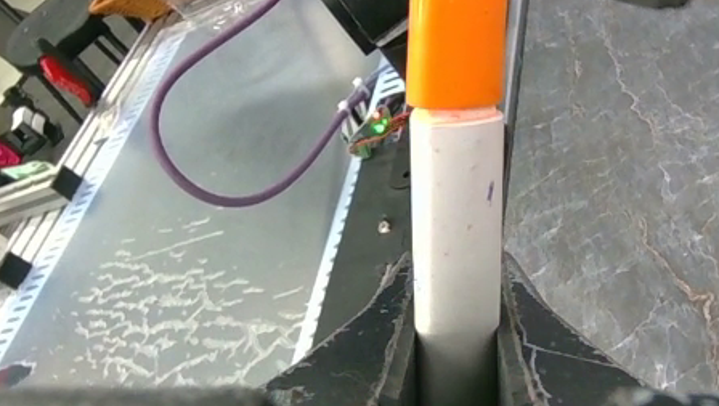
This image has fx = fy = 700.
> what is distance of the point at x=474, y=337 to the camera
[m]
0.097 metres.
> The point at x=713, y=374: more than 0.6 metres from the lens or not?
No.
> Please compute the straight-line distance between the point at x=591, y=21 and the point at x=238, y=312. [m]
0.316 metres.
> What depth does the camera see the point at x=541, y=85 at, in m?
0.454 metres.
> Distance from camera to the point at x=591, y=21: does it exceed 0.3 metres?
Yes.
